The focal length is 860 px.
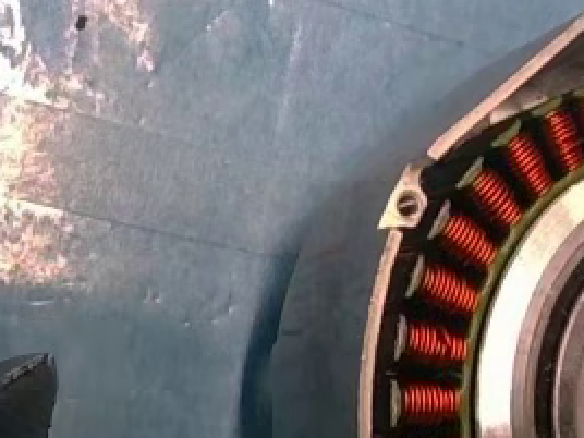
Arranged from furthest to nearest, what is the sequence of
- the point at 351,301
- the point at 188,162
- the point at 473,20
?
1. the point at 473,20
2. the point at 188,162
3. the point at 351,301

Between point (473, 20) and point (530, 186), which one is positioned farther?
point (473, 20)

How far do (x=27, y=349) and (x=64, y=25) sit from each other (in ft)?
0.146

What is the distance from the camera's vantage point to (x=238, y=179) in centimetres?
12.4

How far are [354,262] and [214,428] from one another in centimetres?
3.3

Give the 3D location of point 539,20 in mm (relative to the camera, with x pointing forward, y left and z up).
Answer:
(148, -41, 33)

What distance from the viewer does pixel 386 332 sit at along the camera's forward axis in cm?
10.1

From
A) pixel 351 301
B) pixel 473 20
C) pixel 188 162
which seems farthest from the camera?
pixel 473 20

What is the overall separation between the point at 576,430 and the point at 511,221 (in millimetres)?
26

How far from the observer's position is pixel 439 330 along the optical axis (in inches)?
4.05

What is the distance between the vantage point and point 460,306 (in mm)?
104

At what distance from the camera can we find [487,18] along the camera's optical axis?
14.4 cm

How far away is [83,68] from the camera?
0.390ft

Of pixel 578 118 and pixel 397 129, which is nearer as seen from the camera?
pixel 578 118

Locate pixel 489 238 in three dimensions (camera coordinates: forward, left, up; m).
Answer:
(0.106, -0.024, -0.003)

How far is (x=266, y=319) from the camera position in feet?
0.404

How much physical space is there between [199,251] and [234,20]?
0.113 ft

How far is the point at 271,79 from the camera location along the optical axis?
0.128 meters

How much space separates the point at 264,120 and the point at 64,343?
4.3 centimetres

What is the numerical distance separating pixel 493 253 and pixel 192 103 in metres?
0.047

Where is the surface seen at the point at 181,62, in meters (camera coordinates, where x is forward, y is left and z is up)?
(0.123, 0.016, 0.022)

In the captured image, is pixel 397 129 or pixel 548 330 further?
pixel 397 129

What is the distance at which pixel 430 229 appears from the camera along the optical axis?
10.5cm
